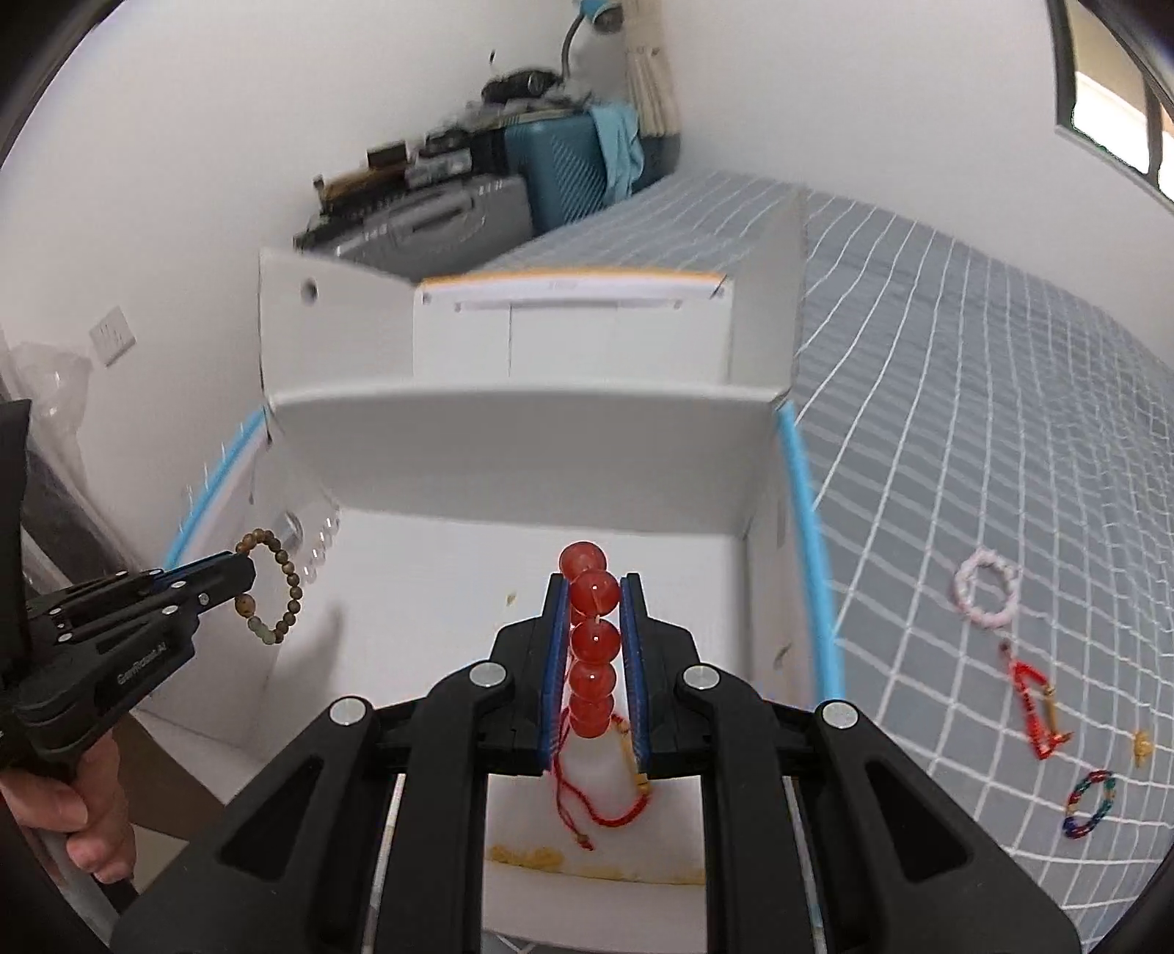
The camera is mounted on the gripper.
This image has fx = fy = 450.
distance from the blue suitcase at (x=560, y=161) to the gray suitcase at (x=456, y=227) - 11.4 inches
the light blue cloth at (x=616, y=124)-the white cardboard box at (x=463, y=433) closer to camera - the white cardboard box
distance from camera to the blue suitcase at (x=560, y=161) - 31.2 inches
